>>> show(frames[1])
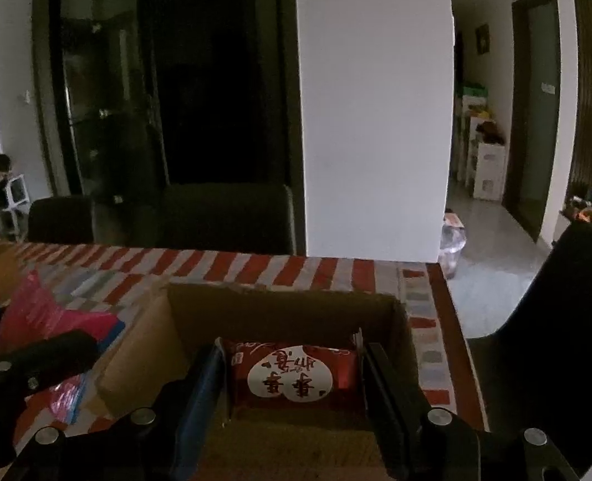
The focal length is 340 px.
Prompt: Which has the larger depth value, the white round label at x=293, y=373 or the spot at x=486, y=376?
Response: The spot at x=486, y=376.

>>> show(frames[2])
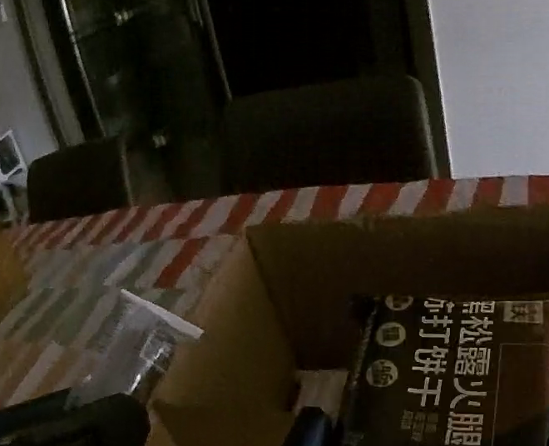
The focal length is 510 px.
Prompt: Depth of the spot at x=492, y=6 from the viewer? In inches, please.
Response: 45.1 inches.

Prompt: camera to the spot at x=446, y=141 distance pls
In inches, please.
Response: 54.7 inches.

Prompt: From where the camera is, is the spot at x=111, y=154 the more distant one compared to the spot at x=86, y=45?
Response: No.

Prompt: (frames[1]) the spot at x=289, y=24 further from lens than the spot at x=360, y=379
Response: Yes.

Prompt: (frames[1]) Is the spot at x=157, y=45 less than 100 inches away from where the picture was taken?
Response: Yes.

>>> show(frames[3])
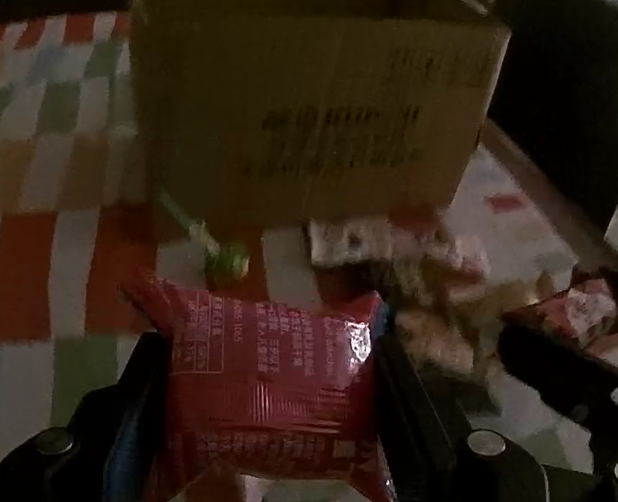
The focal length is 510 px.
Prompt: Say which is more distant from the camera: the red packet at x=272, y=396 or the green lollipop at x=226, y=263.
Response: The green lollipop.

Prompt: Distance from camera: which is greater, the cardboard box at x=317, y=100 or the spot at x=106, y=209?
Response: The spot at x=106, y=209.

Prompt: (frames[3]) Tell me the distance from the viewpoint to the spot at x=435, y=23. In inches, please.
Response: 10.6 inches.

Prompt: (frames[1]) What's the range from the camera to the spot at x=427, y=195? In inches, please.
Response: 52.9 inches.

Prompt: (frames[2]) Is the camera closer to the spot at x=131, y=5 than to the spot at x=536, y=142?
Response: No.

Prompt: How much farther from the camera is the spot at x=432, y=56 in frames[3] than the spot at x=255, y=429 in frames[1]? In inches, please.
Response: 4.0 inches.

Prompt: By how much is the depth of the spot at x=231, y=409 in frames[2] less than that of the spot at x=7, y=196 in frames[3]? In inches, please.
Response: 5.2 inches.

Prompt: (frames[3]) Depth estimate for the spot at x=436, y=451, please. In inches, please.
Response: 3.0 inches.

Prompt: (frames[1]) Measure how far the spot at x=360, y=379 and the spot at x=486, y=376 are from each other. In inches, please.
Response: 27.0 inches.

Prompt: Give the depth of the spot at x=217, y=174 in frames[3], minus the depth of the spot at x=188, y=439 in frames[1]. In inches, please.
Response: 9.0 inches.

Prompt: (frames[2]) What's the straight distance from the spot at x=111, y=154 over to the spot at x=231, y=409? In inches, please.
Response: 33.0 inches.

